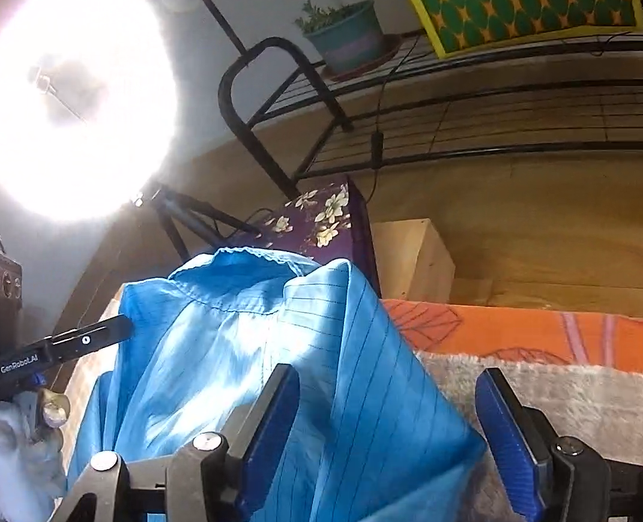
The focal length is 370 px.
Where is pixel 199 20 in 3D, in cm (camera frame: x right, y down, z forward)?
(-49.6, -89.1, 112.8)

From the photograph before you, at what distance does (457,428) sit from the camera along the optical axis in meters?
0.096

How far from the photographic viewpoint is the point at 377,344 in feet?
0.358

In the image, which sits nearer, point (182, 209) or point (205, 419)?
point (205, 419)

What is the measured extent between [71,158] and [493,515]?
0.524 meters

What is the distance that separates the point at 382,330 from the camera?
111 mm

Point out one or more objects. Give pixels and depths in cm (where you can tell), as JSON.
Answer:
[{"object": "black wire rack", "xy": [559, 110]}, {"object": "potted plant", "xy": [349, 32], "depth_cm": 62.0}, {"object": "bright ring light", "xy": [78, 96]}]

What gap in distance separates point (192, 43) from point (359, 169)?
0.972 metres

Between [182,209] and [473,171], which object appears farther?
[473,171]

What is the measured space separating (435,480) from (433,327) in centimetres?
6.2

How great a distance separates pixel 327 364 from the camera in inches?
4.88

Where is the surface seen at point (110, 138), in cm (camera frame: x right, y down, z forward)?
(-25.9, -14.5, 38.0)

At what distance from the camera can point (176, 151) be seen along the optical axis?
6.368 feet

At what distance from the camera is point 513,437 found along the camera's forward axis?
7.3 centimetres

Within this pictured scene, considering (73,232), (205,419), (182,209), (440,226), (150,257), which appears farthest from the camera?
(73,232)

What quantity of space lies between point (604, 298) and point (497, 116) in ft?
1.602

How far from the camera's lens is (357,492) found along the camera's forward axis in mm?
97

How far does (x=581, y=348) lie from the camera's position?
0.098m
